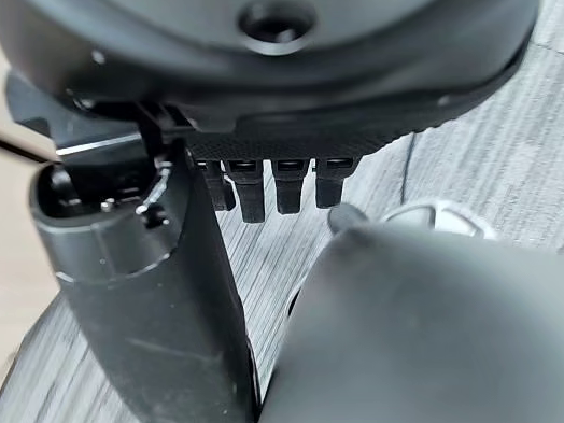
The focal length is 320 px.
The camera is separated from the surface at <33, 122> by 6.3cm.
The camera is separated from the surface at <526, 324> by 7.0cm.
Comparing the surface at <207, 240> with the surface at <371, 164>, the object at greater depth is the surface at <371, 164>.
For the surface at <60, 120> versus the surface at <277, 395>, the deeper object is the surface at <277, 395>.
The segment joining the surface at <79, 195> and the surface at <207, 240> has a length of 2.8cm.
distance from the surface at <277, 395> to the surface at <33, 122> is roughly 8.6cm
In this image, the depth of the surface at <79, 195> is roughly 6.6cm.
